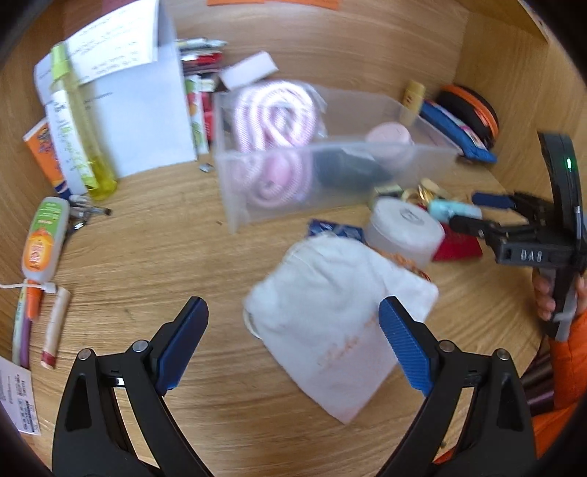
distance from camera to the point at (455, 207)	7.7 inches
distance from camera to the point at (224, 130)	7.1 inches
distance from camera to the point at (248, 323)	5.7 inches
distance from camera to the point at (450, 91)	12.1 inches
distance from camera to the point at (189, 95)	8.2 inches
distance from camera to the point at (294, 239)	7.5 inches
